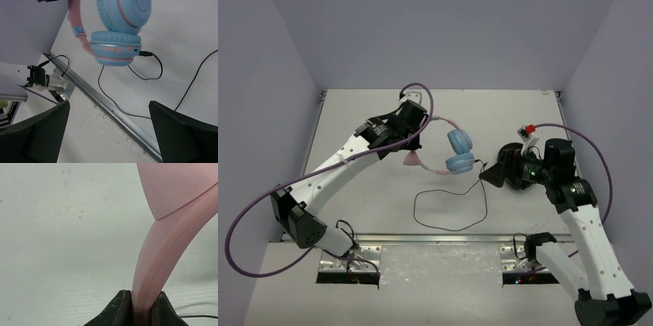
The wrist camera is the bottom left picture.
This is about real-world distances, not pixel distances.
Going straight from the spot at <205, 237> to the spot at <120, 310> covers 26.1 cm.
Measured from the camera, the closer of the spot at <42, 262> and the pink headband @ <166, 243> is the pink headband @ <166, 243>.
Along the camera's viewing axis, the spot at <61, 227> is 37.4 cm out.
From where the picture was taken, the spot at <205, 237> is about 34.5 cm away.
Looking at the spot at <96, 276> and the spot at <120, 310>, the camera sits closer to the spot at <120, 310>.
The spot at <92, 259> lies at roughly 37.0 cm from the camera.
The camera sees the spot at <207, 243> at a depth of 34.5 cm.
